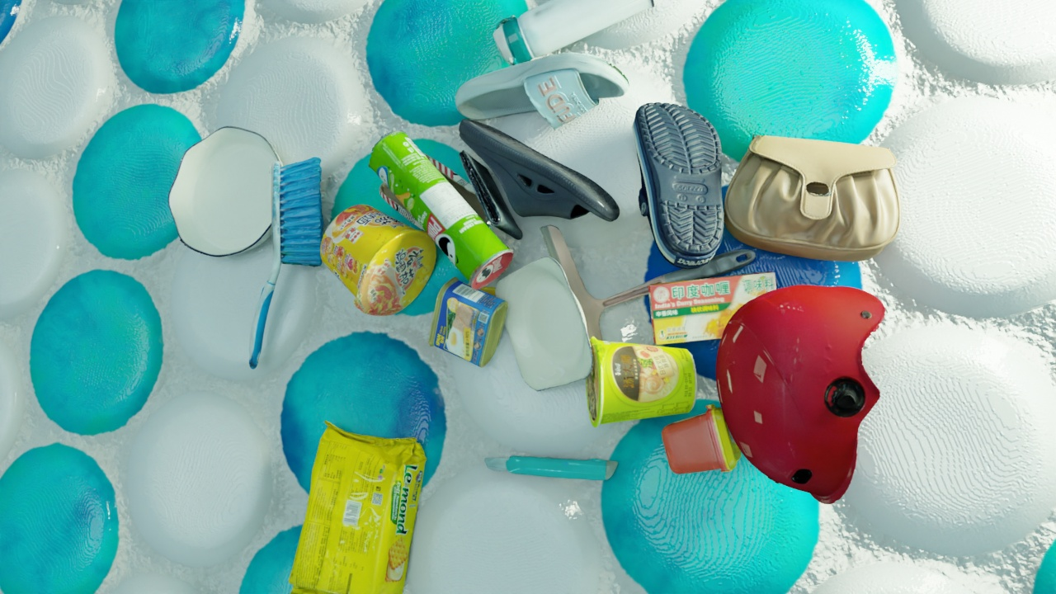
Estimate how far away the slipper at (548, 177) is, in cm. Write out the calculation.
Edges: (459, 135), (617, 219)
Real size across the line of sight ≈ 24.4 cm
Size in pixels = √((617 − 459)² + (219 − 135)²) = 179 px
Focal length ≈ 760 px
Distance = focal length × real size ÷ size in pixels = 760 × 24.4 ÷ 179 = 103.6 cm
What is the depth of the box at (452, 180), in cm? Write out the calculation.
Edges: (379, 193), (477, 195)
Real size across the line of sight ≈ 13.8 cm
Size in pixels = √((477 − 379)² + (195 − 193)²) = 98 px
Distance = focal length × real size ÷ size in pixels = 760 × 13.8 ÷ 98 = 107.0 cm
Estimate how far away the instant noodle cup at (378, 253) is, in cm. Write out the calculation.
Edges: (322, 237), (424, 287)
Real size across the line of sight ≈ 15.9 cm
Size in pixels = √((424 − 322)² + (287 − 237)²) = 114 px
Distance = focal length × real size ÷ size in pixels = 760 × 15.9 ÷ 114 = 106.0 cm
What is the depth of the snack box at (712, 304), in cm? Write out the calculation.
Edges: (649, 303), (776, 288)
Real size across the line of sight ≈ 16.2 cm
Size in pixels = √((776 − 649)² + (303 − 288)²) = 128 px
Distance = focal length × real size ÷ size in pixels = 760 × 16.2 ÷ 128 = 96.2 cm
